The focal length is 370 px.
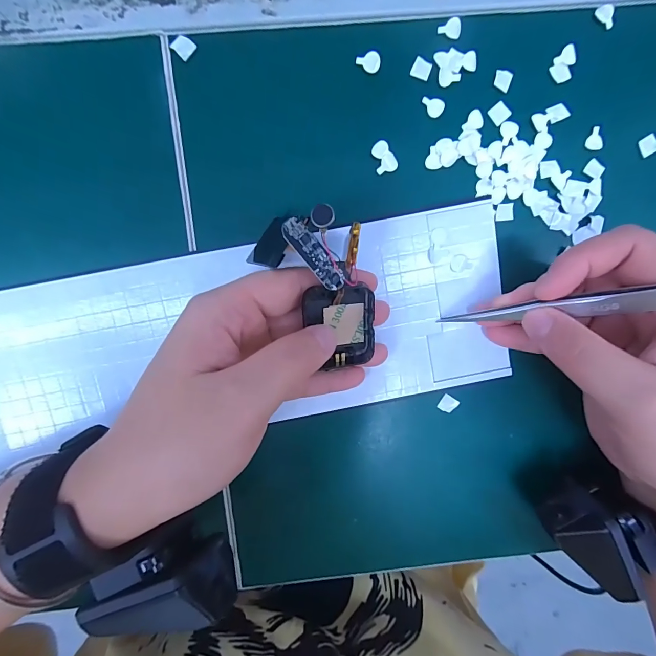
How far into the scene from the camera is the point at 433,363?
0.21m

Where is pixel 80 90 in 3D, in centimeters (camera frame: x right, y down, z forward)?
(-32.5, -31.2, 48.8)

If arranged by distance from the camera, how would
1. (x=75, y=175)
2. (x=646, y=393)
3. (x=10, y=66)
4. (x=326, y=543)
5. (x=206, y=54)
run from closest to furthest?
(x=646, y=393) < (x=206, y=54) < (x=326, y=543) < (x=10, y=66) < (x=75, y=175)

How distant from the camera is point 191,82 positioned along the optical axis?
0.599 ft

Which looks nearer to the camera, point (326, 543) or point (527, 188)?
point (527, 188)

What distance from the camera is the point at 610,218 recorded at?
20.1 cm

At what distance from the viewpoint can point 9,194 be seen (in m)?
0.50

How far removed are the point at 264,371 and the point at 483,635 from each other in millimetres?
238

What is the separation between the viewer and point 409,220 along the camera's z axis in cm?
19.4

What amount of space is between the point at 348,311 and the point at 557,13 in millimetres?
183

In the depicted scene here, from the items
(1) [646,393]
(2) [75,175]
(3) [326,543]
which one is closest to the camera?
(1) [646,393]

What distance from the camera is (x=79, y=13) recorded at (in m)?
0.17

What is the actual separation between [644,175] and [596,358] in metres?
0.13

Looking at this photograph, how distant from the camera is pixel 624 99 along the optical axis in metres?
0.20

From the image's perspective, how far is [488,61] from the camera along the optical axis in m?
0.19

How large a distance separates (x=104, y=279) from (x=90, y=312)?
19 millimetres

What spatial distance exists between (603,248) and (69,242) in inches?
27.40

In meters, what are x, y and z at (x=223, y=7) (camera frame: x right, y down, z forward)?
(-0.050, -0.154, 0.178)

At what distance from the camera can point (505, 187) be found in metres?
0.20

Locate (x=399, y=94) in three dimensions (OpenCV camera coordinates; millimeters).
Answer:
(36, -117, 187)

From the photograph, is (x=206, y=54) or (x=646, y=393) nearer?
(x=646, y=393)

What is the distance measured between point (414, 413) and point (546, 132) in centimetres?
17.8

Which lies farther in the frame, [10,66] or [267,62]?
[10,66]
